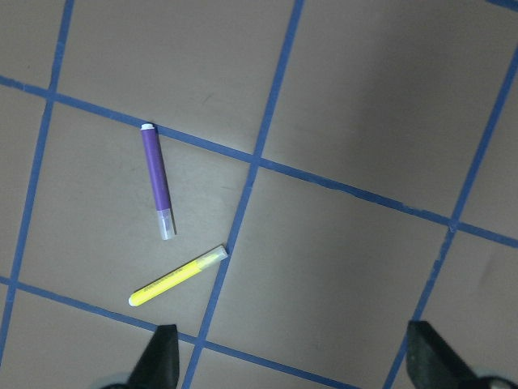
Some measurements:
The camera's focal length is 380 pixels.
How much farther forward along the approach axis is the pen near (150,137) than the fingertips in cm?
Answer: 27.2
What horizontal-and-vertical displacement aligns the gripper with the pen near (150,137) in cm?
Answer: left 13.9 / up 9.3
